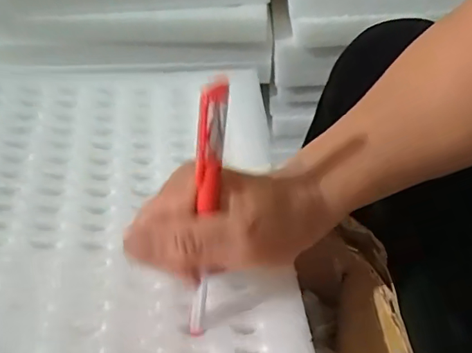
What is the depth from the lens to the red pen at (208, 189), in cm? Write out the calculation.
Edges: (216, 77), (194, 335)
Actual span across the line of sight ≈ 13.2 cm
Span in pixels = √((216 − 194)² + (335 − 77)²) = 259 px
Focal length ≈ 480 px
Depth = focal length × actual span / span in pixels = 480 × 13.2 / 259 = 24.5 cm
